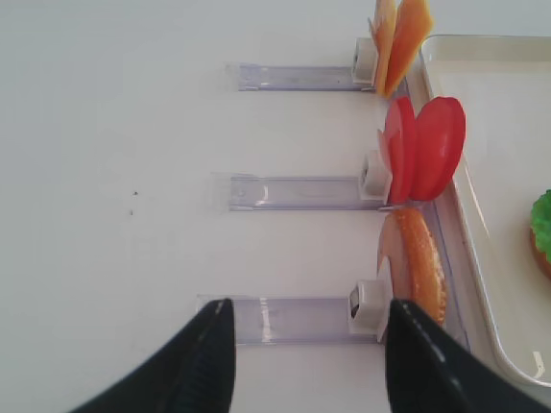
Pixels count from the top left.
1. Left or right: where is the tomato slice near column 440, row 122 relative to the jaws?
right
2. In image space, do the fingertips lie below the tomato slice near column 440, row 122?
yes
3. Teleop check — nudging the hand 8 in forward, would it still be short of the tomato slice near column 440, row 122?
yes
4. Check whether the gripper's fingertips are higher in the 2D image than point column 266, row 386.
yes
